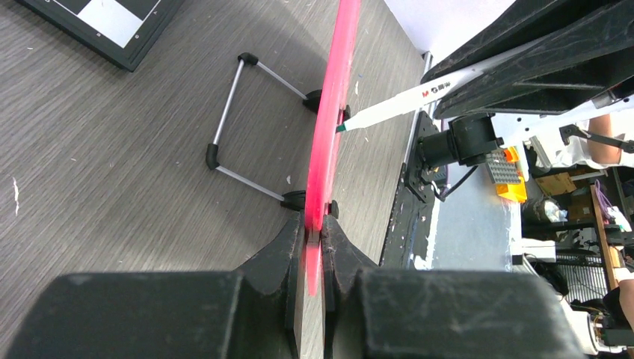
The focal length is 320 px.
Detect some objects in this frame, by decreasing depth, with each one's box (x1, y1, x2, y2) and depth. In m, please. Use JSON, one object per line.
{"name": "cardboard box", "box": [535, 173, 576, 196], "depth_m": 3.875}
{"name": "cardboard box", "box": [567, 204, 594, 221], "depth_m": 3.404}
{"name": "orange plastic object", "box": [496, 176, 527, 203], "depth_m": 0.927}
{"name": "black flat box", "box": [16, 0, 183, 72], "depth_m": 0.270}

